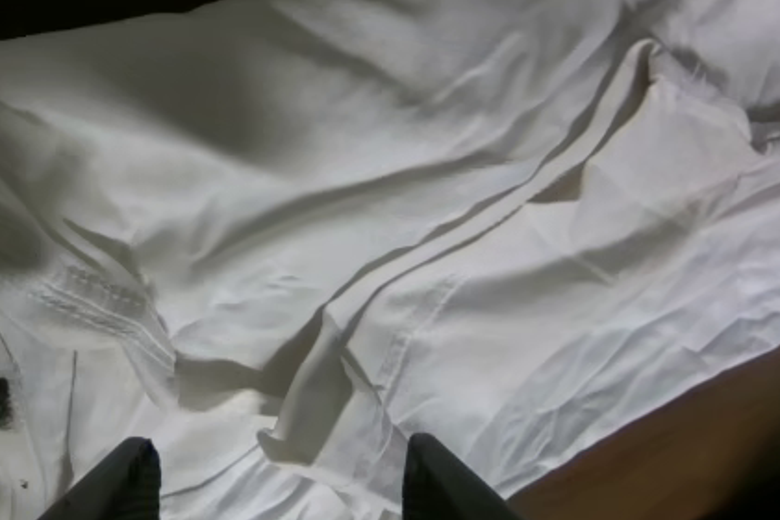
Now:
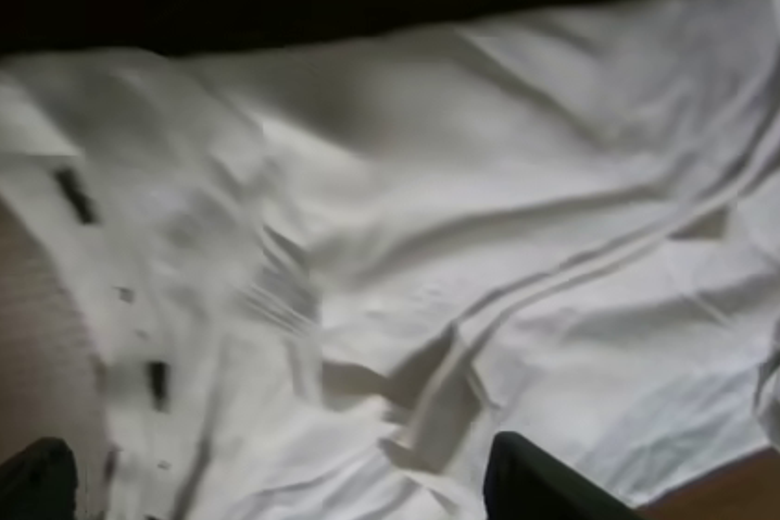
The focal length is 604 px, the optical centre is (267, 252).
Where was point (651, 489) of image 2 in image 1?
[561, 454]
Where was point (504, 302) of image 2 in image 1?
[374, 281]
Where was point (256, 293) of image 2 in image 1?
[65, 297]
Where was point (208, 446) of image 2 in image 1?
[71, 460]
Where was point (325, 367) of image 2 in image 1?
[181, 366]
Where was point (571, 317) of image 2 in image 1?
[448, 289]
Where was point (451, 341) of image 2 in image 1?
[320, 326]
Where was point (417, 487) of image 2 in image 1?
[311, 480]
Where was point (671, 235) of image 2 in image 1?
[533, 199]
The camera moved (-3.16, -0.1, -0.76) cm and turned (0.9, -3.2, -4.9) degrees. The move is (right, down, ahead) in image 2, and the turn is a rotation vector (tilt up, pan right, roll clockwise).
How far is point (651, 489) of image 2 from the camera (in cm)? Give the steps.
Same point in image 1: (561, 454)
Lens distortion: small
With the camera's turn undone = (561, 454) rotated by (-0.9, 3.2, 4.9) degrees = (586, 497)
Shift in x = 586 − 651 = -65 px
Pixels from centre = 586 − 267 = 319 px
Depth = (focal length × move right − pixels from centre × move ahead) / shift = (604 × (-3.16) − 319 × (-0.76)) / (-65) = (-1908.64 − (-242.44)) / (-65) = -1666.2 / (-65) = 25.6 cm
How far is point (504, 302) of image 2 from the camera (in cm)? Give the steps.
Same point in image 1: (374, 281)
Lens distortion: small
With the camera's turn undone = (374, 281) rotated by (-0.9, 3.2, 4.9) degrees = (406, 301)
Shift in x = 406 − 504 = -98 px
Pixels from centre = 406 − 267 = 139 px
Depth = (focal length × move right − pixels from centre × move ahead) / shift = (604 × (-3.16) − 139 × (-0.76)) / (-98) = (-1908.64 − (-105.64)) / (-98) = -1803 / (-98) = 18.4 cm
